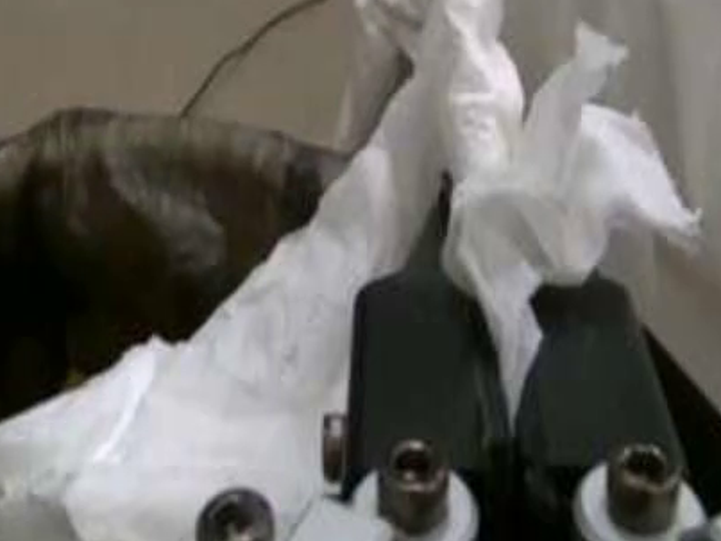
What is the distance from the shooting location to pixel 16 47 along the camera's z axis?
144.7cm

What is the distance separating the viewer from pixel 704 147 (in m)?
0.392

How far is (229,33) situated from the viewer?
1.542m

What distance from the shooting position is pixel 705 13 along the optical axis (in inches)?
15.68

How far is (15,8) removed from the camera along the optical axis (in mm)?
1560

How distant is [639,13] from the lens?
450 millimetres
